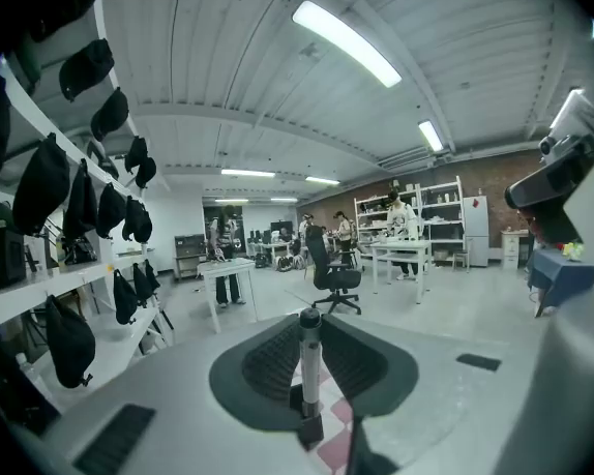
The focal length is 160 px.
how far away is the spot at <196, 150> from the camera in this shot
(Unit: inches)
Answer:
It's roughly 103.1 in from the lens.
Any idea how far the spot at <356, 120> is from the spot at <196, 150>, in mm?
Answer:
~3058 mm
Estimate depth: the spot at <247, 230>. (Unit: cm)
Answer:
519.3 cm, roughly.
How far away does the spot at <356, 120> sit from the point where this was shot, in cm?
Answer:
It's about 218.2 cm away.
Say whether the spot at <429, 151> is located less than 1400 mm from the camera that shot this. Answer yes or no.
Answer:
No.
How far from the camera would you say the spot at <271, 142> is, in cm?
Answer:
The spot at <271, 142> sits about 281.1 cm away.
